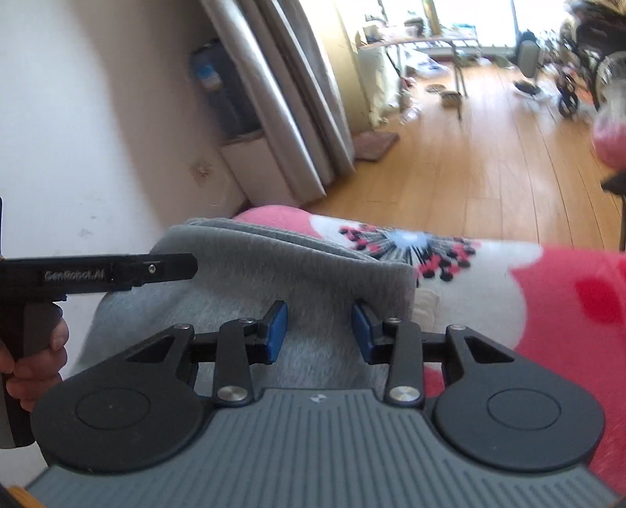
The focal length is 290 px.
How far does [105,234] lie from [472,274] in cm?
93.2

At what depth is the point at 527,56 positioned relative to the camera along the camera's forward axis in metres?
1.038

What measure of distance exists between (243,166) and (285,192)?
19.5cm

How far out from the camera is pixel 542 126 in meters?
1.120

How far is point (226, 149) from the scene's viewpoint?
3.426ft

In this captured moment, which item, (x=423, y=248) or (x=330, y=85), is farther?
(x=330, y=85)

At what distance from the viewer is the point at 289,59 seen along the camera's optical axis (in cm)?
87.4

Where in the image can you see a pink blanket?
[567,305]

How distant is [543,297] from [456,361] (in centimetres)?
16.6

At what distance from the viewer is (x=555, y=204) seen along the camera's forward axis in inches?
30.67

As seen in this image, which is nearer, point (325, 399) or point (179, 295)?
point (325, 399)

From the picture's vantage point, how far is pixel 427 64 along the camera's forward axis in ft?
6.390

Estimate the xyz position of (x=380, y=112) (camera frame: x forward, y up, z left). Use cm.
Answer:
(150.3, 73.0, -34.9)

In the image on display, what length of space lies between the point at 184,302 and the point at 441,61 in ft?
8.802

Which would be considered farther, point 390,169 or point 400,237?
point 390,169

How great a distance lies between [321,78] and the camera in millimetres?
979

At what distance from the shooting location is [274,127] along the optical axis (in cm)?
93.3

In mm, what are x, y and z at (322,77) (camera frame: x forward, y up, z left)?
(976, 619, -13)
